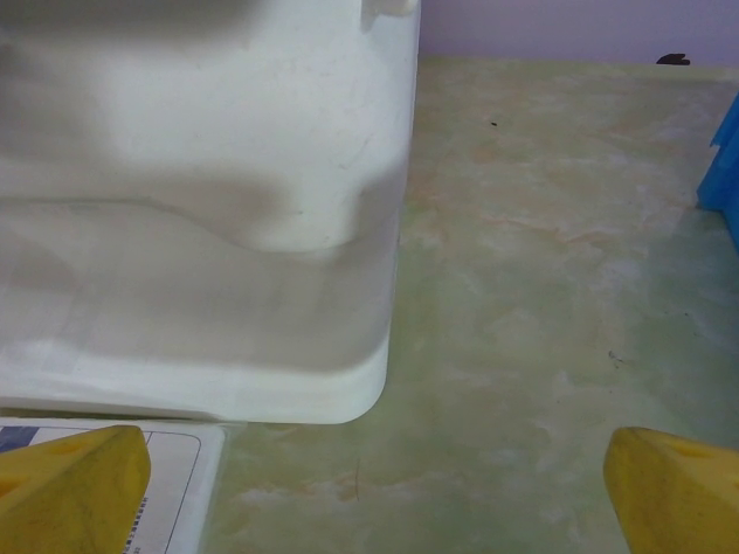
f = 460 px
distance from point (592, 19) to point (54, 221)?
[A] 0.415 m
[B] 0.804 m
[A]
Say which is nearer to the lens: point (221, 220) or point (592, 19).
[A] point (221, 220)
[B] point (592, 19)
[A]
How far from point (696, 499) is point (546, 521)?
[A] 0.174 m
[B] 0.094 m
[B]
